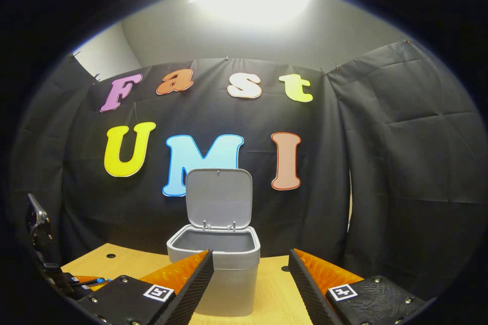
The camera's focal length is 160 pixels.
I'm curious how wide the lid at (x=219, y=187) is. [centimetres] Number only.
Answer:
18.7
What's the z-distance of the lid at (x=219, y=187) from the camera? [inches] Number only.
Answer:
17.2
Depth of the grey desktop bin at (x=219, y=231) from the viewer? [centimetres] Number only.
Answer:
44.1
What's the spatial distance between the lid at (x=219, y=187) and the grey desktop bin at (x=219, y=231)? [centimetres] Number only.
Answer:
14.5
